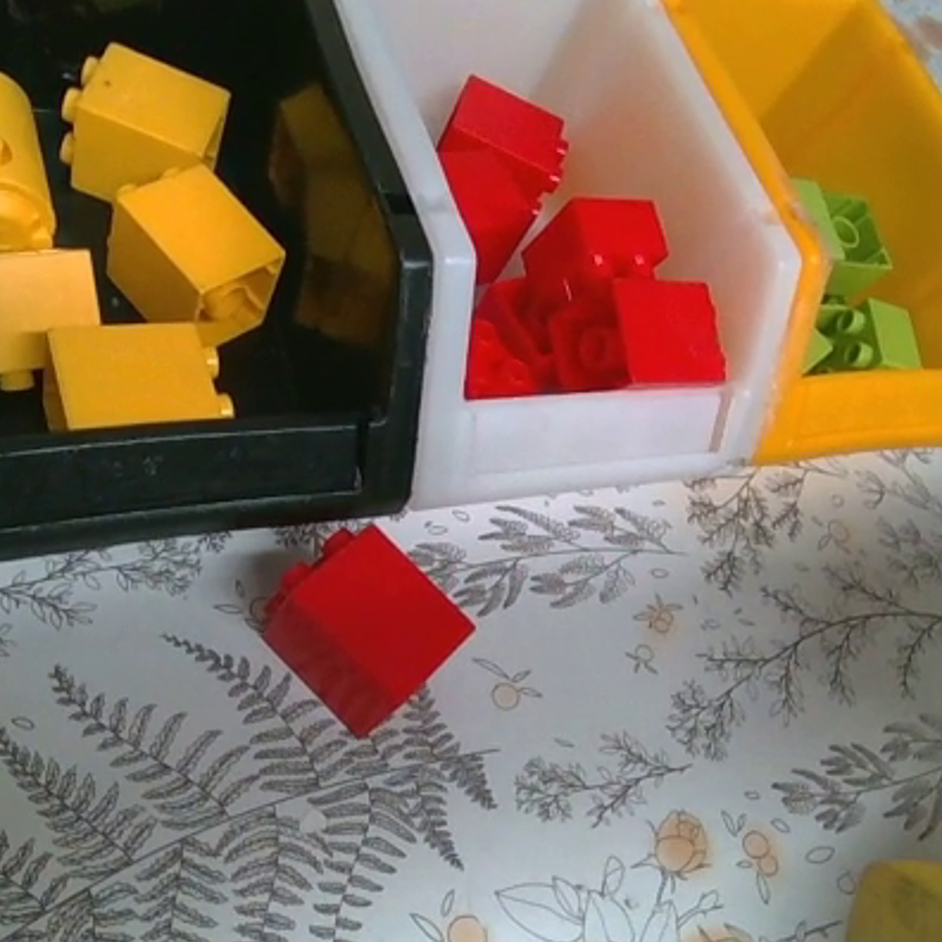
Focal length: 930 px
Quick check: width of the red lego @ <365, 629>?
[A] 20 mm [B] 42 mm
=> B
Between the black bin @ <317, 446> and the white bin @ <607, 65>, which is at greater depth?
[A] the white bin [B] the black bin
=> A
